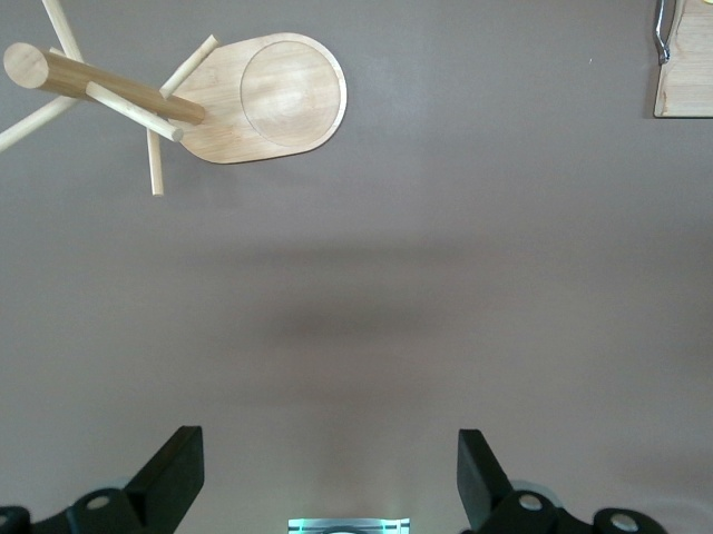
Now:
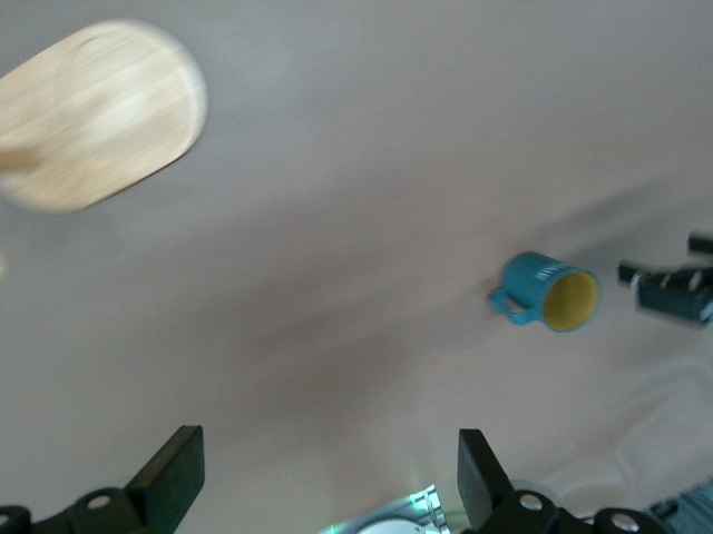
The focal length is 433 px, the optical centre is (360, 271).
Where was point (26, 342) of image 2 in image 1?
[134, 251]
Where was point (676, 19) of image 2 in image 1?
out of view
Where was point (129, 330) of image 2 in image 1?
[213, 273]
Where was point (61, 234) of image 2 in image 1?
[197, 178]
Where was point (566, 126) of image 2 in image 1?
[645, 236]
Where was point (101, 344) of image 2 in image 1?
[188, 276]
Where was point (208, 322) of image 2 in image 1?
[277, 290]
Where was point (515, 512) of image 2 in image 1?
on the gripper
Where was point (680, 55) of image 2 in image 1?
out of view
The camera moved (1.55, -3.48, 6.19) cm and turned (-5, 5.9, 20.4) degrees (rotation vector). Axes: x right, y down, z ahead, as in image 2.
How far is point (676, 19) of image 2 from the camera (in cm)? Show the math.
In image 1: out of view, so can't triangulate
Estimated depth ~ 52.8 cm
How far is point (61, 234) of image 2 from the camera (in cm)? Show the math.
In image 1: (197, 178)
Lens distortion: small
With the camera's turn undone = (197, 178) rotated by (5, -5.9, -20.4) degrees = (110, 209)
Disparity in x = 110 - 61 = 49 px
Pixels from centre = 110 - 360 = -250 px
Depth = (focal length * move right - pixels from centre * move ahead) / disparity = (433 * 1.55 - (-250) * 6.19) / 49 = (671.15 - (-1547.5)) / 49 = 2218.65 / 49 = 45.3 cm
